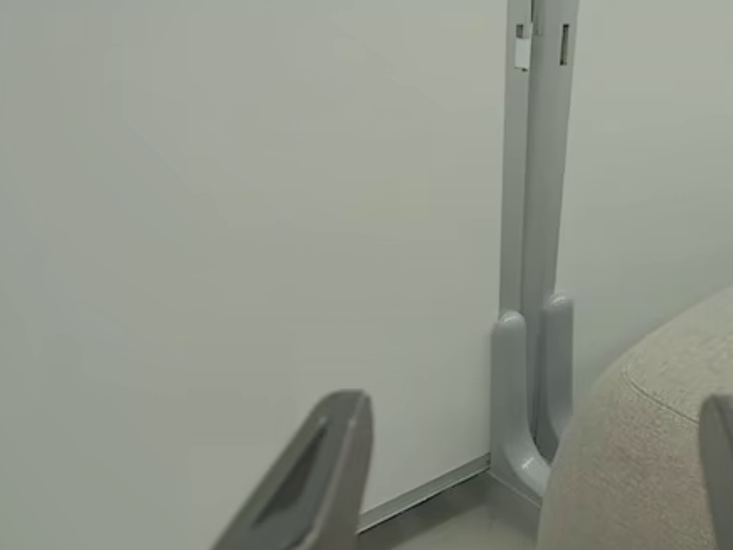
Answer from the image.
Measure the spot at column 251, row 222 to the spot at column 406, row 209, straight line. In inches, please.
around 5in
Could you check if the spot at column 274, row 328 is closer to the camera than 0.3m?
no
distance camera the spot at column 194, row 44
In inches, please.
around 22in
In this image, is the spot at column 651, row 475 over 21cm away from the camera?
yes
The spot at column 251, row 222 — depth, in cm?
around 61cm
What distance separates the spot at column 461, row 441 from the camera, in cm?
around 81cm
